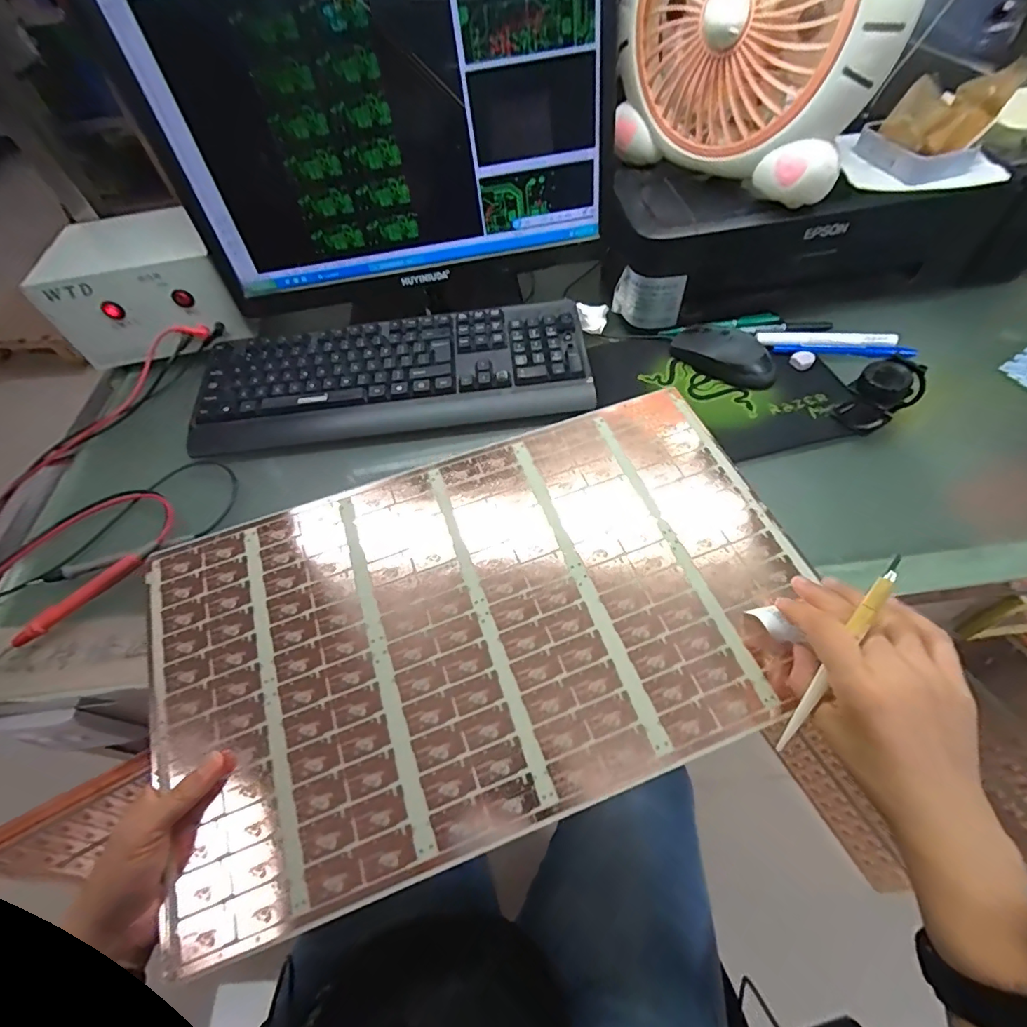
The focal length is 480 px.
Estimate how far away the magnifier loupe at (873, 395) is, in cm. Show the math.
Edge pixels: (838, 423), (921, 364)
True size across the view ≈ 9.7 cm
Size in the image = √((921 − 838)² + (423 − 364)²) = 102 px
Distance from the camera = focal length × true size / size in the image = 480 × 9.7 / 102 = 45.6 cm
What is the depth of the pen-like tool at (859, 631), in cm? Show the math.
Edge pixels: (901, 556), (779, 752)
True size across the view ≈ 14.6 cm
Size in the image = √((901 − 779)² + (752 − 556)²) = 231 px
Distance from the camera = focal length × true size / size in the image = 480 × 14.6 / 231 = 30.3 cm
